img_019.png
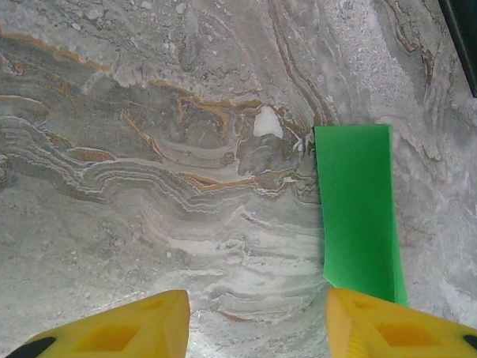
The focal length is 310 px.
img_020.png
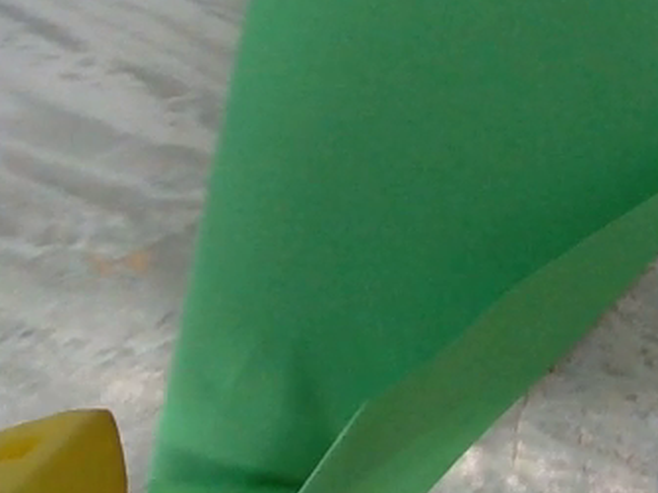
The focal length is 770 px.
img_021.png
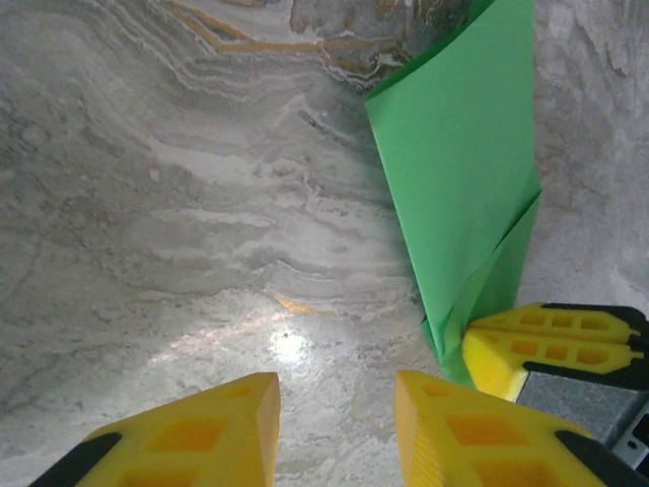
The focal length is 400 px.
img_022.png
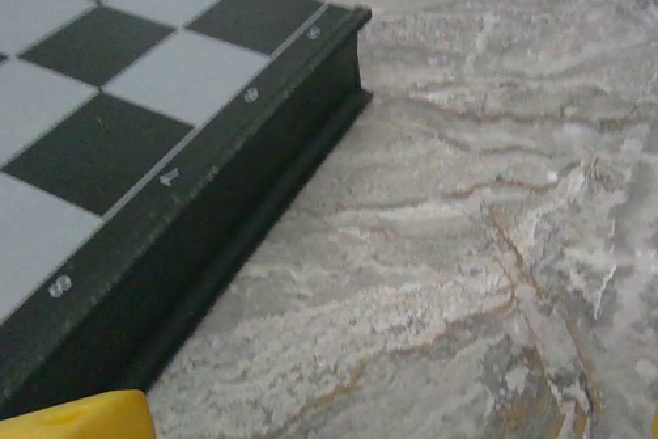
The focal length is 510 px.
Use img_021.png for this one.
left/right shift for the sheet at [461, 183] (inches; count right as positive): 1.9
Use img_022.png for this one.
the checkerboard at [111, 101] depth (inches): 6.5
